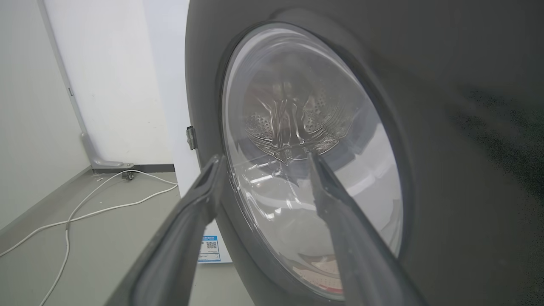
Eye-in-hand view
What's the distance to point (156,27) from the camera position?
I'd say 36.6 cm.
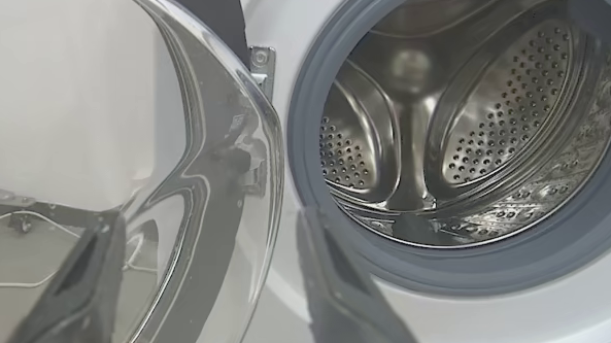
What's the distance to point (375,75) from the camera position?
I'd say 85.2 cm.
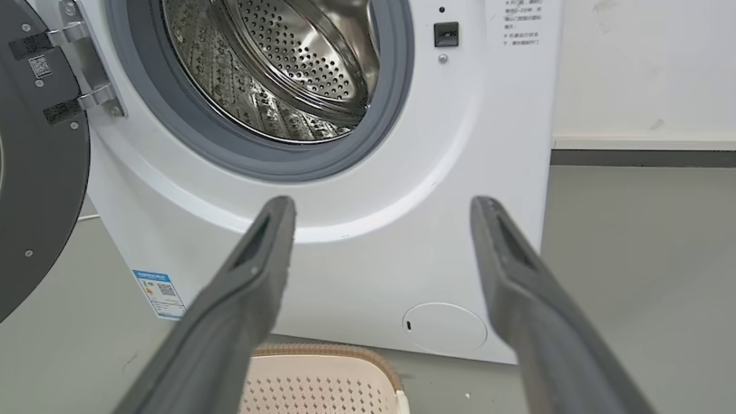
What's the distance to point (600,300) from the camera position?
I'd say 74.0 cm.
